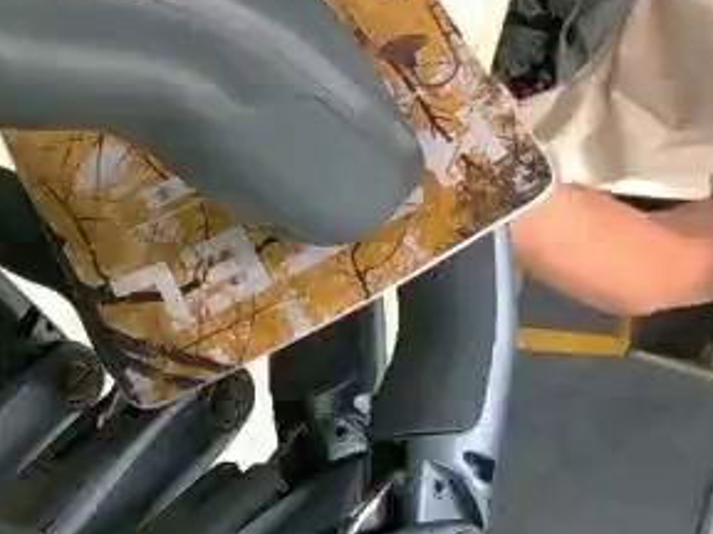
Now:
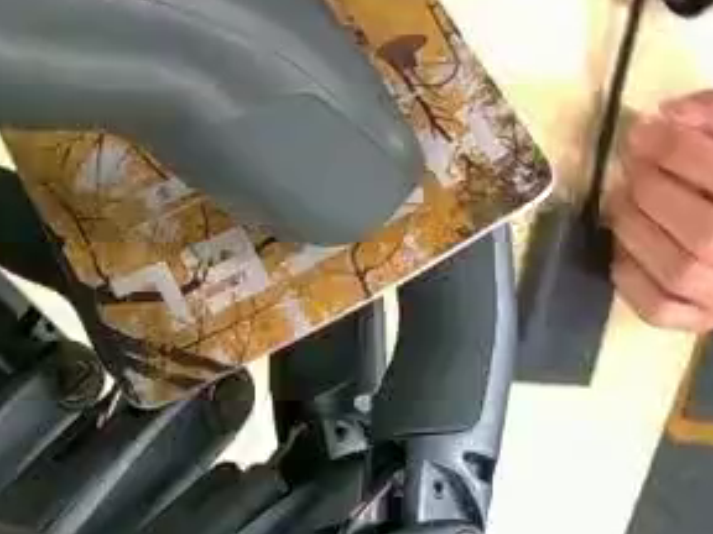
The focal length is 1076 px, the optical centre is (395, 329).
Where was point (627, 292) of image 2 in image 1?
hidden
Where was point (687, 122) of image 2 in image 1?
hidden
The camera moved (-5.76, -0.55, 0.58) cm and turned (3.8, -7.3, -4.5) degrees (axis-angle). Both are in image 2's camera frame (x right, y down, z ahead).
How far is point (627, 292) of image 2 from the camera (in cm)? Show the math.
Same point in image 1: hidden, so can't triangulate
Estimated depth ≈ 45.6 cm
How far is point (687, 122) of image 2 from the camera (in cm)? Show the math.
Same point in image 1: hidden, so can't triangulate
Estimated depth ≈ 42.1 cm
